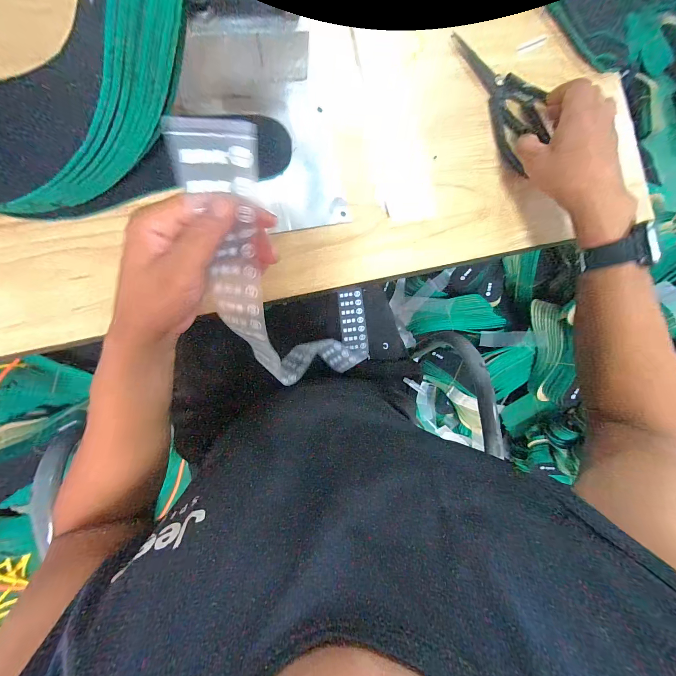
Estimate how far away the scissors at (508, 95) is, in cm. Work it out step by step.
Edges: (457, 34), (514, 171)
Actual span across the line of sight ≈ 17.1 cm
Span in pixels = √((514 - 457)² + (171 - 34)²) = 148 px
Focal length ≈ 290 px
Depth = focal length · actual span / span in pixels = 290 · 17.1 / 148 = 33.5 cm
